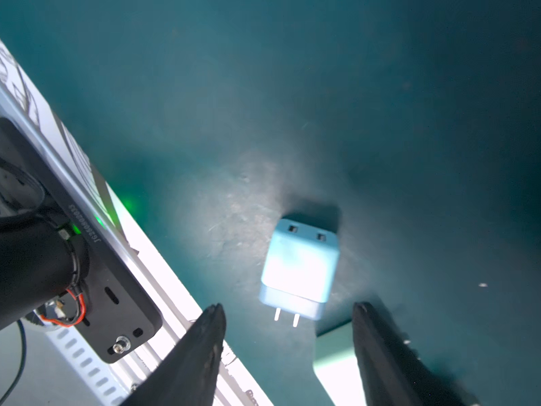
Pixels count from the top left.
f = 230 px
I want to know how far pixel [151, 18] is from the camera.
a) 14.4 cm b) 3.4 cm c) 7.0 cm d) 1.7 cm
a
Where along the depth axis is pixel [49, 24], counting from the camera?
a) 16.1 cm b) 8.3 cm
a
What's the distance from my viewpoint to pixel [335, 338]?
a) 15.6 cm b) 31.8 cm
a
